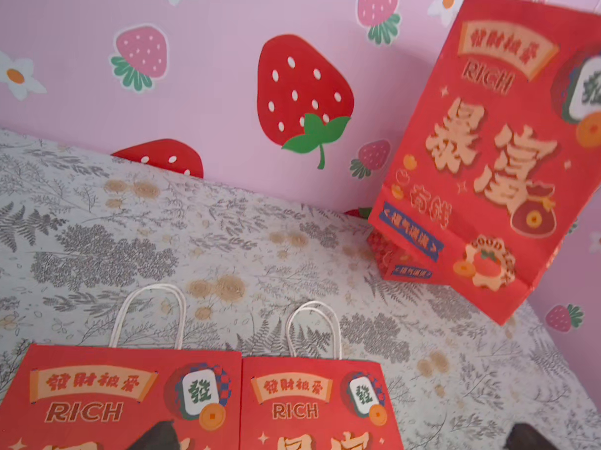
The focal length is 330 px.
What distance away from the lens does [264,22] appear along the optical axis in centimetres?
50.0

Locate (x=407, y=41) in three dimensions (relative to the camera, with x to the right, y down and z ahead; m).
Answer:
(0.175, -0.275, 0.527)

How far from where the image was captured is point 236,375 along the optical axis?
0.400m

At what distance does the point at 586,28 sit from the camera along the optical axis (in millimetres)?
247

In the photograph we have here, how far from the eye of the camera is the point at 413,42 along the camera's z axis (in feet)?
1.737

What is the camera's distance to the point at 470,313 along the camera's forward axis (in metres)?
0.608

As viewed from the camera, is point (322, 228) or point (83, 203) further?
point (322, 228)

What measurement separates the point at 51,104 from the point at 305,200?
1.330 ft

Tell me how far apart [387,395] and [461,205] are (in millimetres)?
265

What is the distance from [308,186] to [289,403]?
0.397 meters

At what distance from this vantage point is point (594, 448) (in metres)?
0.465

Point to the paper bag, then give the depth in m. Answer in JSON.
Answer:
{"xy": [505, 146], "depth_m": 0.304}

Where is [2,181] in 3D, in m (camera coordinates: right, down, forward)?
(-0.388, -0.052, 0.516)

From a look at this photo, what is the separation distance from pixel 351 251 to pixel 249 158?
248 mm

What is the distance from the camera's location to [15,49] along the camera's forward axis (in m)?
0.493

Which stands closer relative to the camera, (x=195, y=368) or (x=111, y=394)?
(x=111, y=394)

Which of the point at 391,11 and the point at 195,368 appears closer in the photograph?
the point at 195,368

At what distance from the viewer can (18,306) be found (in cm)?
40.3
